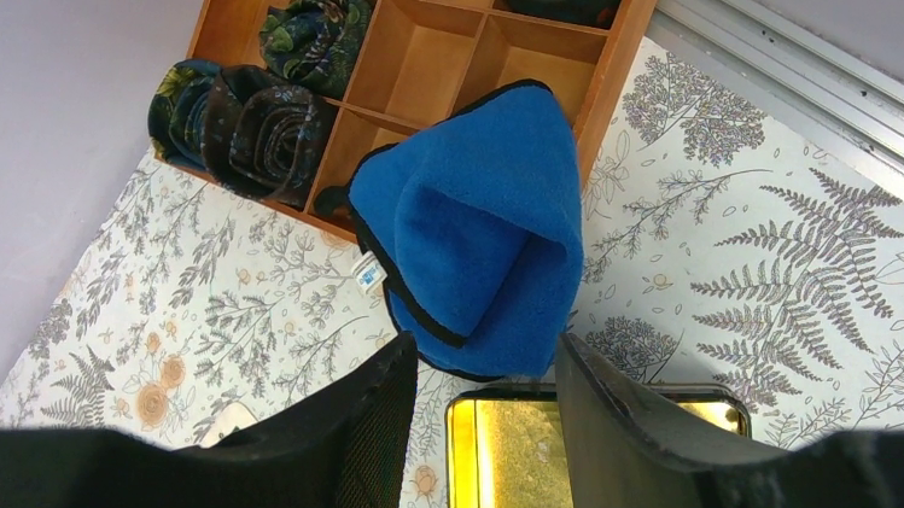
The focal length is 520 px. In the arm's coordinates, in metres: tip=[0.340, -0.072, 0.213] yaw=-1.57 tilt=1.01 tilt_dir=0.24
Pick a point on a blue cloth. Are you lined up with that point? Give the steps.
Blue cloth: pixel (465, 199)
Spot straight below the gripper: (605, 334)
Offset right in the picture ≈ -0.048 m
Offset up in the picture ≈ 0.067 m
Picture right, in the arm's axes = (cos(yaw), sin(yaw)) = (cos(-1.57), sin(-1.57)) = (0.001, -1.000)
Picture up, in the arm's axes = (-sin(yaw), cos(yaw)) = (1.000, 0.001)
Move = offset right × picture right + offset up × picture up = -0.048 × (0.001, -1.000) + 0.067 × (1.000, 0.001) = (0.067, 0.048) m
Goal = tip + move = (0.340, -0.072) + (0.067, 0.048) = (0.407, -0.024) m
Distance to move = √(0.067² + 0.048²) = 0.082 m
Lined up (within 0.02 m)? 0.082 ≥ 0.02, so no
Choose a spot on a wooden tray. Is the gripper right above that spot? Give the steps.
Wooden tray: pixel (452, 46)
Spot straight below the gripper: (605, 334)
Offset right in the picture ≈ -0.107 m
Offset up in the picture ≈ 0.215 m
Picture right, in the arm's axes = (cos(yaw), sin(yaw)) = (cos(-1.57), sin(-1.57)) = (0.001, -1.000)
Picture up, in the arm's axes = (-sin(yaw), cos(yaw)) = (1.000, 0.001)
Move = offset right × picture right + offset up × picture up = -0.107 × (0.001, -1.000) + 0.215 × (1.000, 0.001) = (0.215, 0.107) m
Goal = tip + move = (0.340, -0.072) + (0.215, 0.107) = (0.555, 0.035) m
Distance to move = √(0.215² + 0.107²) = 0.240 m
Lined up (within 0.02 m)? 0.240 ≥ 0.02, so no
